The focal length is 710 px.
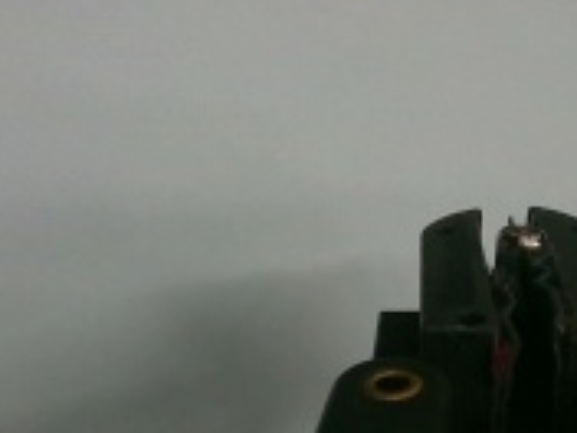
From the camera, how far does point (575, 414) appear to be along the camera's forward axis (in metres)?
0.07

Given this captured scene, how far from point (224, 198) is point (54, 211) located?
0.03 metres

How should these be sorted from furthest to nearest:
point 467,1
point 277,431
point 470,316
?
1. point 467,1
2. point 277,431
3. point 470,316

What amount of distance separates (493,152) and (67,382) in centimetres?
11.9

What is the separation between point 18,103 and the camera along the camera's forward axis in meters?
0.15

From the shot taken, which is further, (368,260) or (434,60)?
(434,60)

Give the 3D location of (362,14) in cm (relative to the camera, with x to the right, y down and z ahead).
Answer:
(2.2, -5.7, 20.4)

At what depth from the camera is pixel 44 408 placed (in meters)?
0.12

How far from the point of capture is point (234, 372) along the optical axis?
0.13 m

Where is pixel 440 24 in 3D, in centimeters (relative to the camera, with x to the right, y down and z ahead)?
(4.7, -5.8, 21.4)

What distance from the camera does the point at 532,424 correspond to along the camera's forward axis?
8.1 cm

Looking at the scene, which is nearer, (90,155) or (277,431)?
(277,431)

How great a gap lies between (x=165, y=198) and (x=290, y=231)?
0.03 m

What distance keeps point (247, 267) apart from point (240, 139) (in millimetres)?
33

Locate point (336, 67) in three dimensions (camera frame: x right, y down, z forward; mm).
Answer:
(13, -39, 187)

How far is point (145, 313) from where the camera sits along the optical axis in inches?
5.16

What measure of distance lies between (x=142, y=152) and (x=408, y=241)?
2.31 inches

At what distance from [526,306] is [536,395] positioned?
0.01 m

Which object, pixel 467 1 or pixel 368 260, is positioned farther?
pixel 467 1

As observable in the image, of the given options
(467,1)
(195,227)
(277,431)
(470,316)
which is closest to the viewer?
(470,316)

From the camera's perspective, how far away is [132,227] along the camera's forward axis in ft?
0.46

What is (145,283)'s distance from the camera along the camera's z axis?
0.14 metres

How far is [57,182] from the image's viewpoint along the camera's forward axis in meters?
0.14
